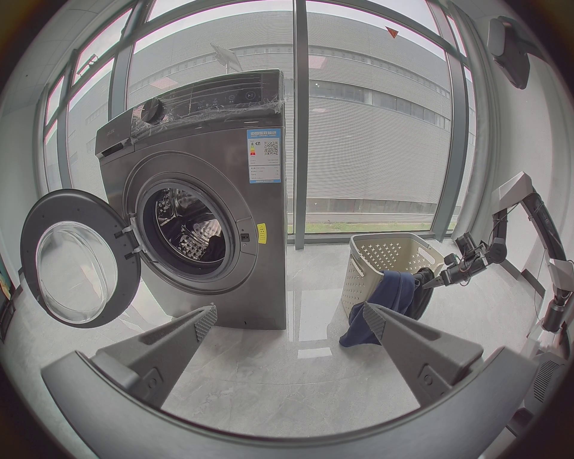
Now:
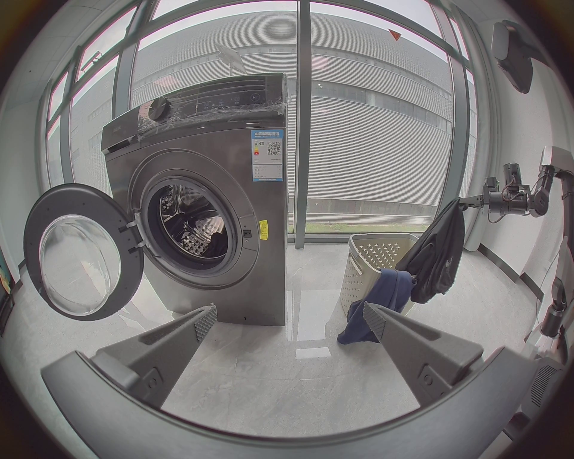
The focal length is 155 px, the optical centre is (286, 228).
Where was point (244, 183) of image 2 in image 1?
[241, 185]
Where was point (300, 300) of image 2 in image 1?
[301, 303]
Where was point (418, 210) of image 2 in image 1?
[417, 207]
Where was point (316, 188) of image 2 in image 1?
[314, 187]
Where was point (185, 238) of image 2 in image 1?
[182, 242]
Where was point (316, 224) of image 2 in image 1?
[316, 224]
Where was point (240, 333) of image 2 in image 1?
[241, 337]
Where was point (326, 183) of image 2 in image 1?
[325, 182]
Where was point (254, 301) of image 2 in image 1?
[254, 306]
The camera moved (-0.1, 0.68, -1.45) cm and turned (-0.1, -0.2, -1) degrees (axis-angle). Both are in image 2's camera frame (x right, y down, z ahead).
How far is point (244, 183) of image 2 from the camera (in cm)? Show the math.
Same point in image 1: (241, 185)
Lens distortion: small
With the camera's turn undone = (241, 185) rotated by (0.1, 0.2, 1) degrees = (242, 184)
Parallax in x = 242 - 244 = -2 px, too small to triangulate
Depth by eye ≈ 33.7 cm
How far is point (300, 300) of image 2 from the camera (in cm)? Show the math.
Same point in image 1: (301, 303)
Lens distortion: small
With the camera's turn undone = (301, 303) rotated by (0.1, 0.2, 1) degrees = (300, 303)
Parallax in y = 303 - 300 = 3 px, too small to triangulate
Depth by eye ≈ 75.0 cm
